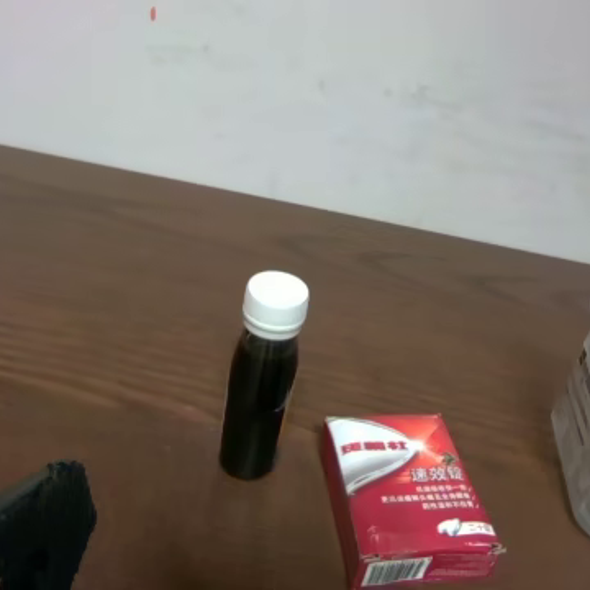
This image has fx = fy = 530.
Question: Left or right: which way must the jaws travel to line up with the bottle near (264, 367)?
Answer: Left, judging by the image.

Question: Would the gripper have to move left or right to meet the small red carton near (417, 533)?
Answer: Right for the small red carton near (417, 533).

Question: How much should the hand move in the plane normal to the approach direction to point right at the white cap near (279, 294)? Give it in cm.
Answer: Move 2.3cm to the left and 3.2cm down.

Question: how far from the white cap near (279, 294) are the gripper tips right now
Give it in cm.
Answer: Close to 14.9cm.

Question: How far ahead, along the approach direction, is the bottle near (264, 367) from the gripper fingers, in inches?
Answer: 5.5in in the pointing direction.

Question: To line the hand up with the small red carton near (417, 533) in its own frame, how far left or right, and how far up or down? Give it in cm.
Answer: You'd move 4.0cm to the right and 13.3cm down.

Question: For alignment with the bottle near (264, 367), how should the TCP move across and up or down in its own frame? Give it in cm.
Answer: Move 3.1cm to the left and 6.8cm down.

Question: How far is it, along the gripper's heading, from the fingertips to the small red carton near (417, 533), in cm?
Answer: 10.0cm from the fingertips.

